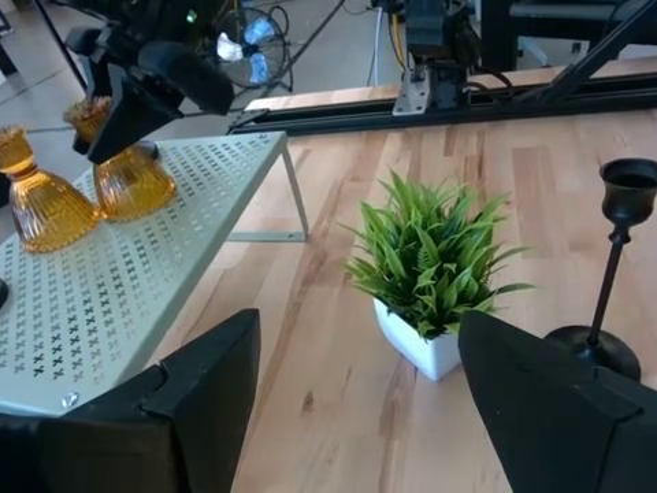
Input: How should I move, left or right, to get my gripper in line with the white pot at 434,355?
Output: Right, no doubt.
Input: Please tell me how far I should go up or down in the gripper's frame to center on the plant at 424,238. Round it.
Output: In the gripper's own frame, the vertical correction needed to align with the plant at 424,238 is 3cm down.
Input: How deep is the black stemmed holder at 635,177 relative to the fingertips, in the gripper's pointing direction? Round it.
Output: Around 14cm forward.
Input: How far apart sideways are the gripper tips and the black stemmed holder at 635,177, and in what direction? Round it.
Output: Maybe 16cm to the right.
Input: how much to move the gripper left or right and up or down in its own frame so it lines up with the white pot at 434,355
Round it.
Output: It's 7cm to the right and 12cm down in the gripper's frame.
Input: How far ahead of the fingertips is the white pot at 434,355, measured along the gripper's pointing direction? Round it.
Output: 18cm ahead.
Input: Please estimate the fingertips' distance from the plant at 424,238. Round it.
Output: 18cm.
